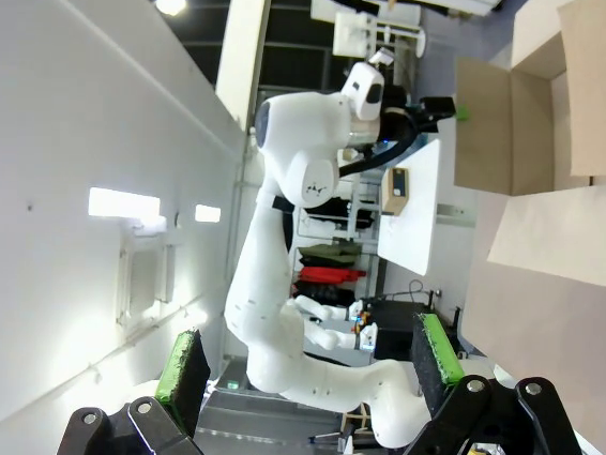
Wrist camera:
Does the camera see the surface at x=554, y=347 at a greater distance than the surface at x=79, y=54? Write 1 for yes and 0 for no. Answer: 0
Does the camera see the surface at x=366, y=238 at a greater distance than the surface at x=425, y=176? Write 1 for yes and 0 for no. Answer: 1
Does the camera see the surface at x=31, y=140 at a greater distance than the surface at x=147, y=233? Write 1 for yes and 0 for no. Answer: 0
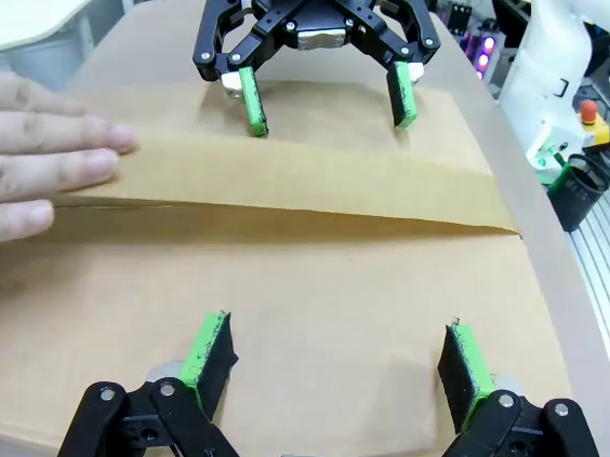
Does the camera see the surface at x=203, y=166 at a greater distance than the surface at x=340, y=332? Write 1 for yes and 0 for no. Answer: 1
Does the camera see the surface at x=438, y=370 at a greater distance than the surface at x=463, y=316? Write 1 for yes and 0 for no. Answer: 0
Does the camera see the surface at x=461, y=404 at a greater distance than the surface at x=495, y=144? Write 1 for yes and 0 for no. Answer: 0
